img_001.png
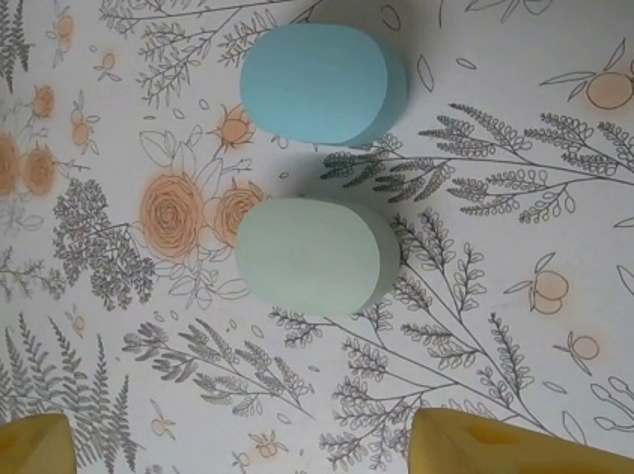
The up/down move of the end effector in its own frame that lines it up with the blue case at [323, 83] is 2.8 cm up.
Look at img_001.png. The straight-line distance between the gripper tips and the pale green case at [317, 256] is 11.4 cm.
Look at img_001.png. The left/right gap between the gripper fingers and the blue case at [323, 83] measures 2.9 cm right.
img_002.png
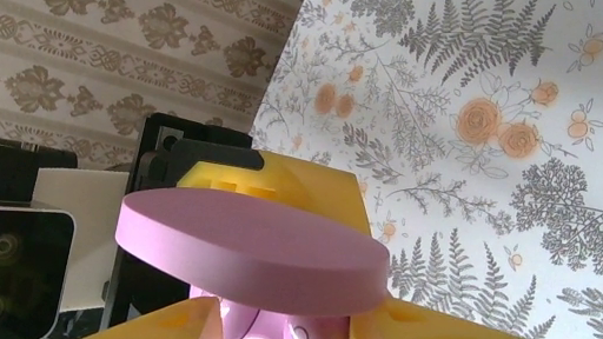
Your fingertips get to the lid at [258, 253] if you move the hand 0.5 cm left, 2.3 cm up and 0.9 cm back.
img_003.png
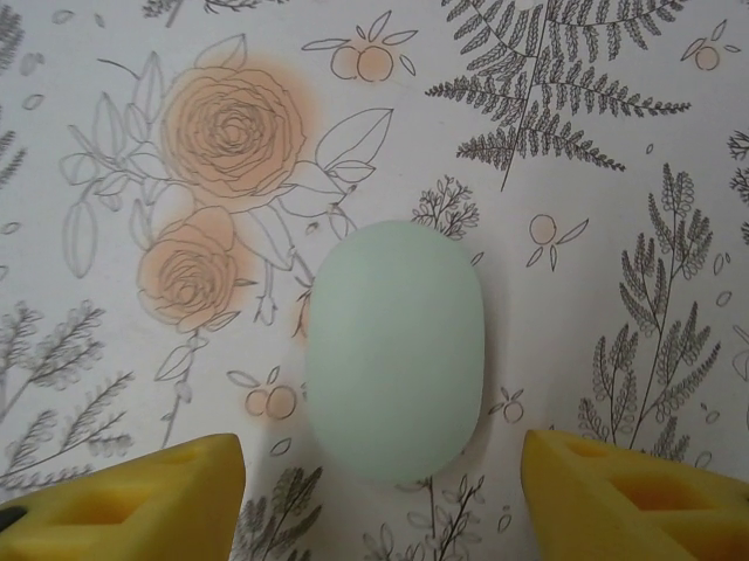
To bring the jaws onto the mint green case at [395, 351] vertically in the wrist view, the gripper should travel 0.4 cm up.
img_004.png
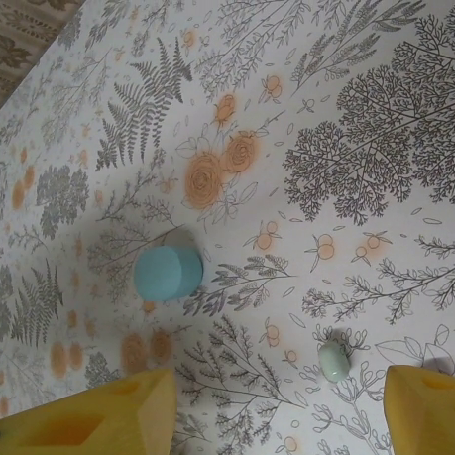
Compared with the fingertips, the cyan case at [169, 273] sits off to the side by 7.7 cm left.
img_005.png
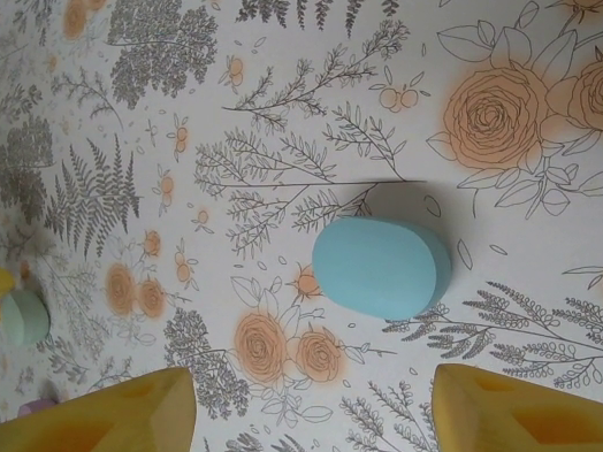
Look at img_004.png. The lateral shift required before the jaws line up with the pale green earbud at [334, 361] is 3.2 cm right.
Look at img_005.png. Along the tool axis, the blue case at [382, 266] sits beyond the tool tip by 8.8 cm.
